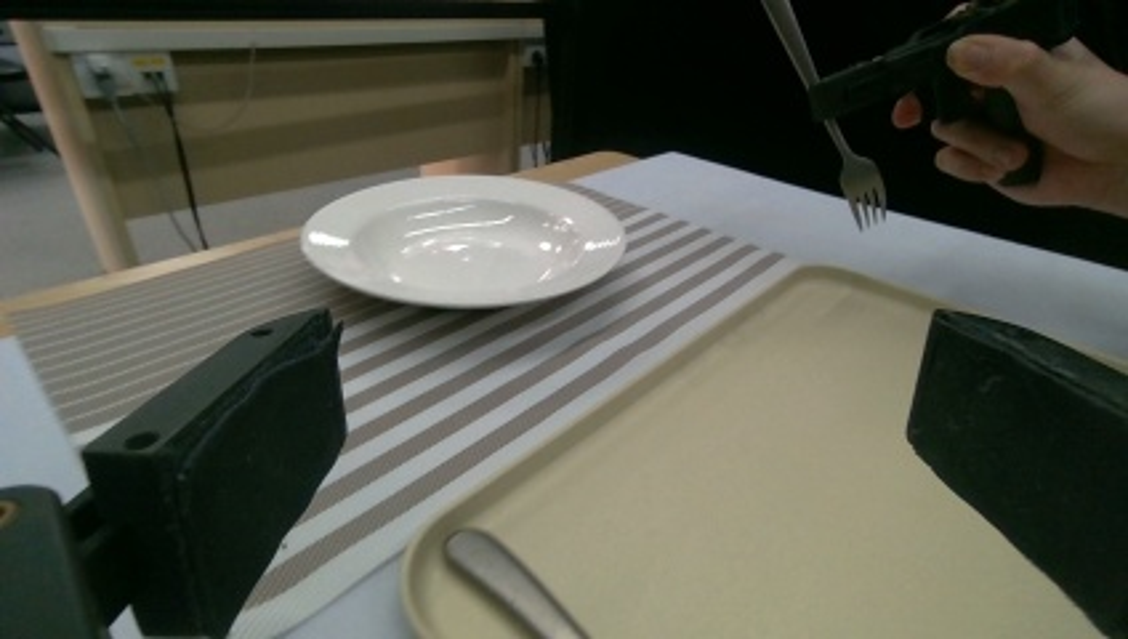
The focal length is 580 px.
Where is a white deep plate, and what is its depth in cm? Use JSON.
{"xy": [453, 240], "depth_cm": 43.6}
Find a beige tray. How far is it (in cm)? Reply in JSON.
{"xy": [735, 512], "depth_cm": 23.7}
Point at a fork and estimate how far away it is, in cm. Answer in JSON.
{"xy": [860, 179], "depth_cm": 36.9}
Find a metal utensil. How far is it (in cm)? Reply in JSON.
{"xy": [480, 552], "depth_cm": 20.6}
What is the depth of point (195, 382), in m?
0.067
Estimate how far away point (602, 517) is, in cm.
23.0
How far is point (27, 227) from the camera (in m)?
1.975
